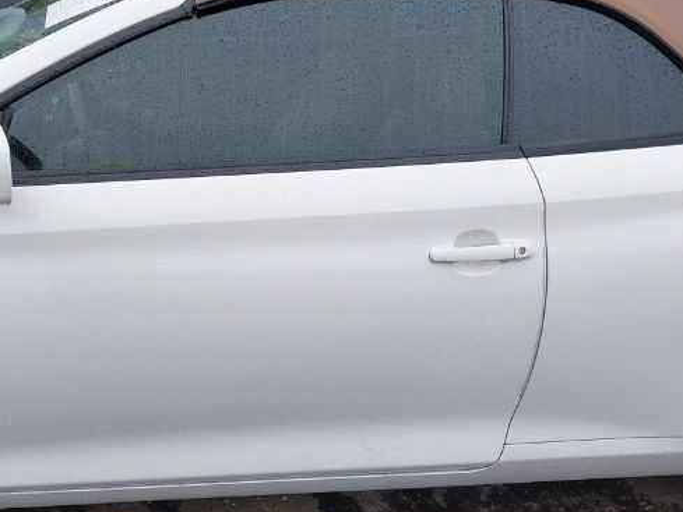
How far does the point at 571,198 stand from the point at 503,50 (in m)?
0.40

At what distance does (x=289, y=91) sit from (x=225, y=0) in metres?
0.27

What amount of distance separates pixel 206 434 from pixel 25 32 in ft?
3.81

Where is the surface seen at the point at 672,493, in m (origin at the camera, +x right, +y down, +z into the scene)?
(1.01, 0.72, 2.88)

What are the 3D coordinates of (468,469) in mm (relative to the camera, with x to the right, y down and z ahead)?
(318, 540, 2332)

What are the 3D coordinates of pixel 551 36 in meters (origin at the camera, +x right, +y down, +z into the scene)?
(0.52, -0.55, 2.21)

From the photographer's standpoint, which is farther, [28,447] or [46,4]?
[46,4]

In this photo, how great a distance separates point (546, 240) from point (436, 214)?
28 centimetres

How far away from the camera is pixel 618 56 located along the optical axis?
7.35 ft

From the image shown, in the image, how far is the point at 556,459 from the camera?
238 centimetres

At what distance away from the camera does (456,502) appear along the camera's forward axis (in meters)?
2.73

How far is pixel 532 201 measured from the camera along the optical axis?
211 cm

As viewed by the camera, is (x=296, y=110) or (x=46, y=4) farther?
(x=46, y=4)

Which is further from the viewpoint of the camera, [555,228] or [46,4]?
[46,4]

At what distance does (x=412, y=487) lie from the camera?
2388mm

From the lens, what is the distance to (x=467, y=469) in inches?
91.7

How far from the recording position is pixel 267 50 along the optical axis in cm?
209

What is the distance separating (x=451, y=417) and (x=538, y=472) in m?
0.32

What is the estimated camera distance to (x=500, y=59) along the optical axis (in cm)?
219

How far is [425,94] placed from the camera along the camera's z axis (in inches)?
84.4

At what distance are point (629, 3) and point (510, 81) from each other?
371mm
